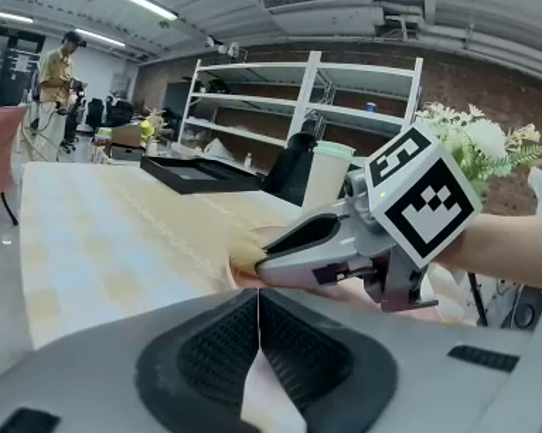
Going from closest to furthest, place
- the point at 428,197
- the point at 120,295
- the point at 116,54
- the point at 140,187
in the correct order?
the point at 428,197 < the point at 120,295 < the point at 140,187 < the point at 116,54

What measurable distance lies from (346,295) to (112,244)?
28.1 centimetres

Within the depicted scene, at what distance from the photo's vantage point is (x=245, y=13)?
2286 millimetres

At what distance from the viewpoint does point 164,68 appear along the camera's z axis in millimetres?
3872

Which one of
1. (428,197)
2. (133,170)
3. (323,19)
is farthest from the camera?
(323,19)

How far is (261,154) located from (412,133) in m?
2.719

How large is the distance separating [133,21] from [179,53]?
119.9 cm

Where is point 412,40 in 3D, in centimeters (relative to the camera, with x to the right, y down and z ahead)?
(156.6, -180.2, 159.7)

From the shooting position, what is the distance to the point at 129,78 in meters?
4.322

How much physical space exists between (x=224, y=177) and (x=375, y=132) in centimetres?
207.2

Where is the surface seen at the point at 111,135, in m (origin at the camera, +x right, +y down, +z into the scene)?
(-0.878, -0.425, 0.936)

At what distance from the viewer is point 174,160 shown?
63.0 cm

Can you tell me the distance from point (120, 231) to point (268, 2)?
3.013 m

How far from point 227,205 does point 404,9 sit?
2623 mm

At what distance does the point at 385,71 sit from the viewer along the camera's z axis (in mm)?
1441

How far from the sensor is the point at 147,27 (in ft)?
9.717

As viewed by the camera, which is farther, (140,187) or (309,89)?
(309,89)

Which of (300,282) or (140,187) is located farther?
(140,187)

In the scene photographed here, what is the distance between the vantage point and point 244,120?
9.765 feet

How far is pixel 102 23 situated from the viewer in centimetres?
269.0

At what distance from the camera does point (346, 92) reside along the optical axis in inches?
86.03

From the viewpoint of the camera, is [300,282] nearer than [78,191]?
Yes

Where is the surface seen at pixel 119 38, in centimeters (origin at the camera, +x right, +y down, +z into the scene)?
(-347.4, -399.1, 318.0)
